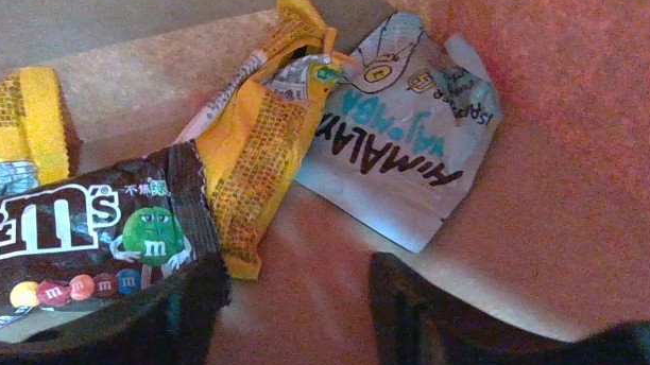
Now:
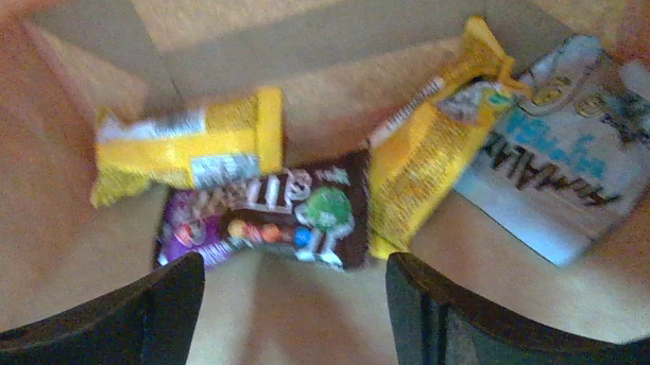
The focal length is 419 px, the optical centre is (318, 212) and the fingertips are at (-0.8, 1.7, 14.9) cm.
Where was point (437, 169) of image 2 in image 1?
[275, 157]
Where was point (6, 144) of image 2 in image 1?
out of view
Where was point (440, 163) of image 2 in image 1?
[278, 151]
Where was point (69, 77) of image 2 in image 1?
out of view
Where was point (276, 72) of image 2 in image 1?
[44, 48]
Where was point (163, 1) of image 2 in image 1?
out of view
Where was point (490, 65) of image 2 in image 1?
[312, 35]
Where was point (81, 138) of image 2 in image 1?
out of view
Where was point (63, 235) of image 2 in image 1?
out of view
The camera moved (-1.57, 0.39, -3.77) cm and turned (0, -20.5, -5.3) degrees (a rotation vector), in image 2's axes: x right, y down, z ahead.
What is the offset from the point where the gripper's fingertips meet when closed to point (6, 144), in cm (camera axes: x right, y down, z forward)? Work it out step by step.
Match in image 1: out of view, so can't triangulate
Estimated depth: about 21.2 cm
Right of the camera: about -16.0 cm
Down from the camera: about -3.5 cm
Offset = (right, down, depth) - fingertips = (-16.0, -3.5, 21.2) - (-0.8, 1.7, 14.9) = (-15.2, -5.2, 6.3) cm
Between the fingers? no
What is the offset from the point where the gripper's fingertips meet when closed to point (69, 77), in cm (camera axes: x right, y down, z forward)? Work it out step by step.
Match in image 1: out of view, so can't triangulate
Estimated depth: about 24.6 cm
Right of the camera: about -14.8 cm
Down from the camera: about -8.0 cm
Offset = (right, down, depth) - fingertips = (-14.8, -8.0, 24.6) - (-0.8, 1.7, 14.9) = (-14.0, -9.7, 9.7) cm
Between the fingers? no
